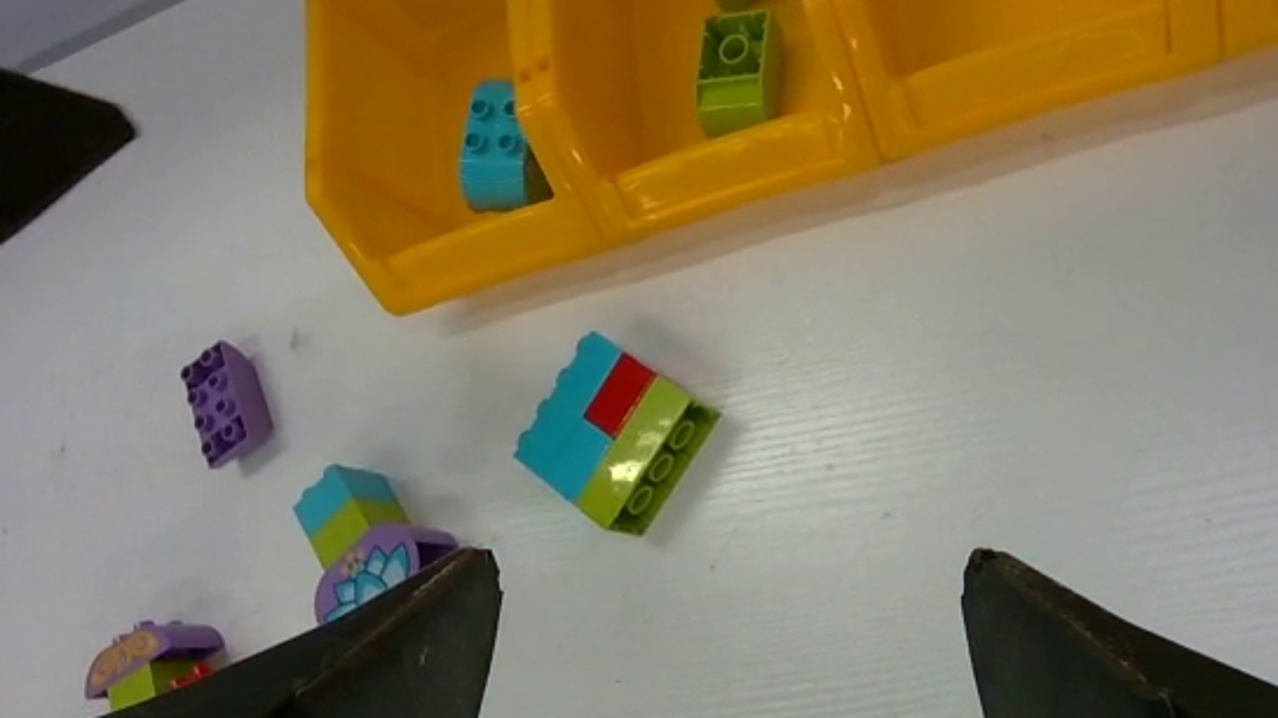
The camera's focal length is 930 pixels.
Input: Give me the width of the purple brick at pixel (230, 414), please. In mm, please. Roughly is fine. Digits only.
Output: 37
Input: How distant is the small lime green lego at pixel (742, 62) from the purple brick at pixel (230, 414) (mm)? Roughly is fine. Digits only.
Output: 314
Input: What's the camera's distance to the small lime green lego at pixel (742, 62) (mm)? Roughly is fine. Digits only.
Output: 388
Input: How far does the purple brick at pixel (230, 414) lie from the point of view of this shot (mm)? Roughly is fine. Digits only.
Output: 477
